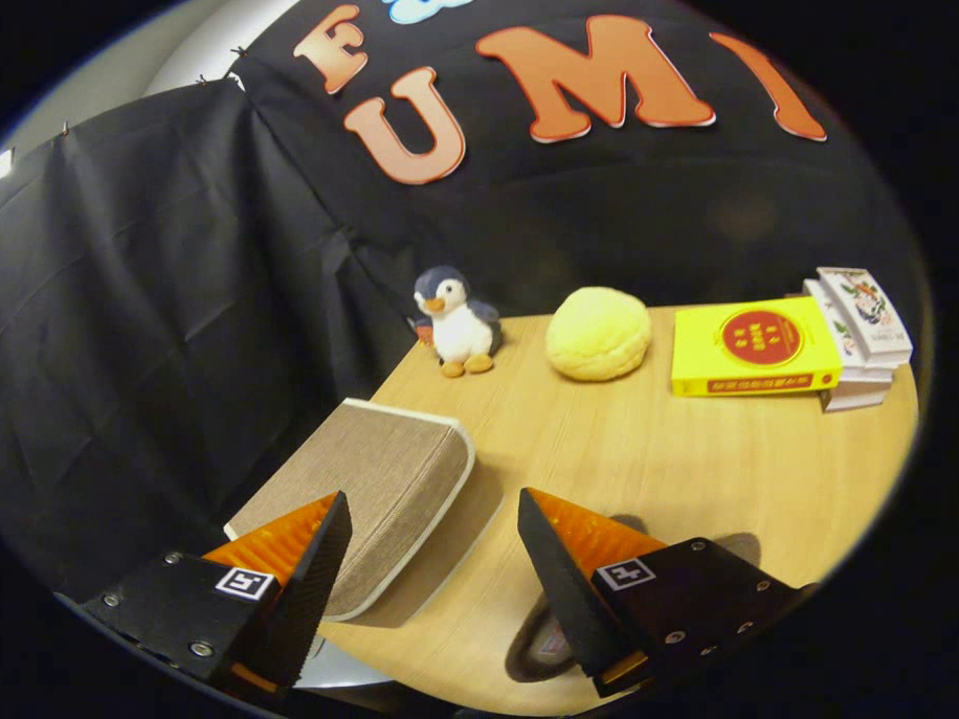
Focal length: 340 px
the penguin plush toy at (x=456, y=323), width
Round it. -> The estimated width of the penguin plush toy at (x=456, y=323) is 0.12 metres.
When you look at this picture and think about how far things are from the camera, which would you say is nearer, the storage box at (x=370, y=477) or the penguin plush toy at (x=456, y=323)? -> Of the penguin plush toy at (x=456, y=323) and the storage box at (x=370, y=477), the one nearer the lens is the storage box.
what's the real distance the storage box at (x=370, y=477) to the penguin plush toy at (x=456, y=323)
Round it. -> The estimated distance from the penguin plush toy at (x=456, y=323) to the storage box at (x=370, y=477) is 0.40 metres.
